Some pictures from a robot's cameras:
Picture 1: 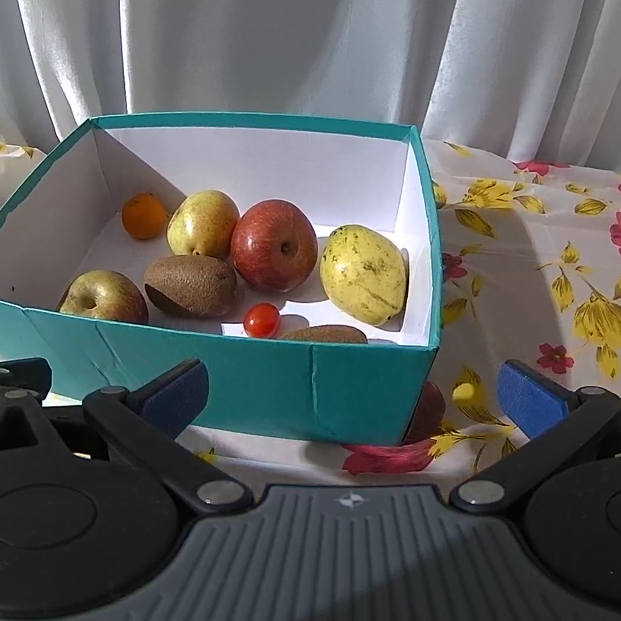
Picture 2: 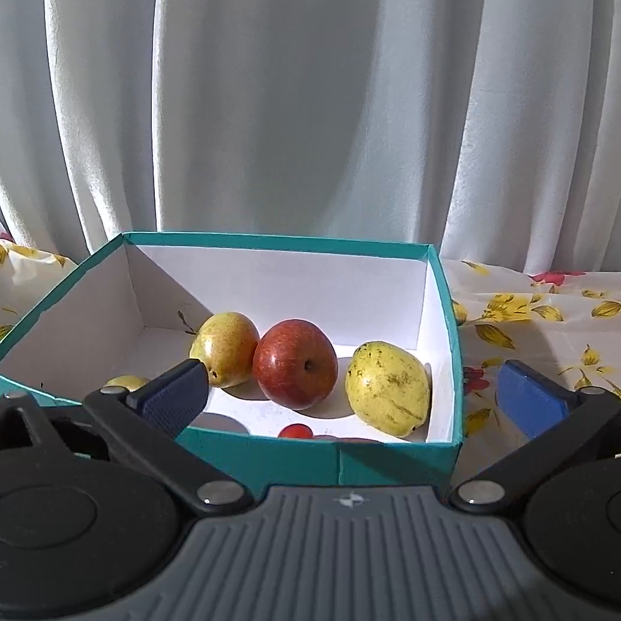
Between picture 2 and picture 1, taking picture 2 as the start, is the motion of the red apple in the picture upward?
Yes.
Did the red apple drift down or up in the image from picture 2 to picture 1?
Up.
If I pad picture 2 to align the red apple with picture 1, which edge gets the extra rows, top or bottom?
Bottom.
